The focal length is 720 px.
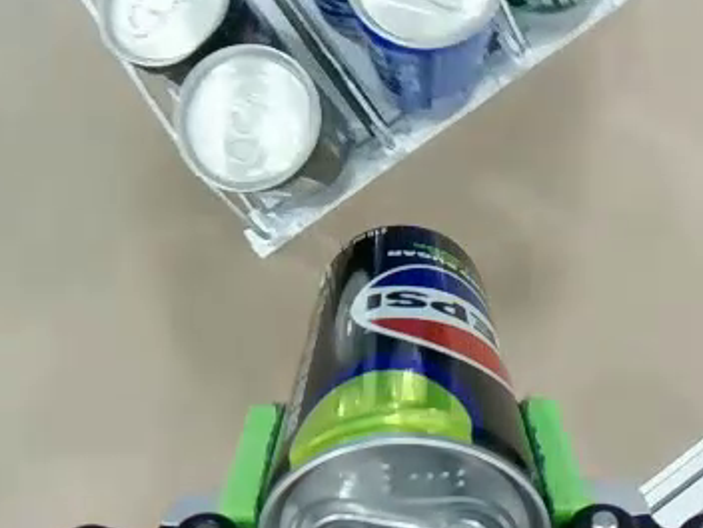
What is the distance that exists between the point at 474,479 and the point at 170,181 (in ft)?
1.01

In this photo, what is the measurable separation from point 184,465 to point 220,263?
0.378 feet

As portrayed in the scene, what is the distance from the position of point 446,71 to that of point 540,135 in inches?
4.51

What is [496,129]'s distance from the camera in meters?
0.36

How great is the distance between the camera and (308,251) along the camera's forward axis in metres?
0.37

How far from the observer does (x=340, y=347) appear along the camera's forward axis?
13.8 centimetres

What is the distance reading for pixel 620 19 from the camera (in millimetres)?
349

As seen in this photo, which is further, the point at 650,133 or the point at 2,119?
the point at 2,119

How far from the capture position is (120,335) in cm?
38.7

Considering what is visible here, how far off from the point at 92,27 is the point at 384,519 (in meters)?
0.36

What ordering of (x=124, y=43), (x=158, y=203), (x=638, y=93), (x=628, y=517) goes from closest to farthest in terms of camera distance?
(x=628, y=517)
(x=124, y=43)
(x=638, y=93)
(x=158, y=203)

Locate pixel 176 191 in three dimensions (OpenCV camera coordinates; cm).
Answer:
(-9.5, -3.8, 38.0)

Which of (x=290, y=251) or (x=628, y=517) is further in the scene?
(x=290, y=251)

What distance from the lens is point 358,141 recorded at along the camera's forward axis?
0.36 m

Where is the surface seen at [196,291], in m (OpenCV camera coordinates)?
(-0.083, 0.015, 0.380)

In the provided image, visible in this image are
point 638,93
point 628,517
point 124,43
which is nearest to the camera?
point 628,517

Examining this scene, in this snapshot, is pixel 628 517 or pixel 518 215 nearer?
pixel 628 517

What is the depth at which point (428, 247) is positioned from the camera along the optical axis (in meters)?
0.18

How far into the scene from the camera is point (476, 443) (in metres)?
0.11

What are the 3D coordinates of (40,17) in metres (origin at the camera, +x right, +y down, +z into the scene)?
(-0.189, -0.144, 0.388)

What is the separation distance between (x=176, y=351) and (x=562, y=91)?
24.8cm

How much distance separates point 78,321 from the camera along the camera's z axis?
389 mm

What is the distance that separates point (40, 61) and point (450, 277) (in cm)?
32.5
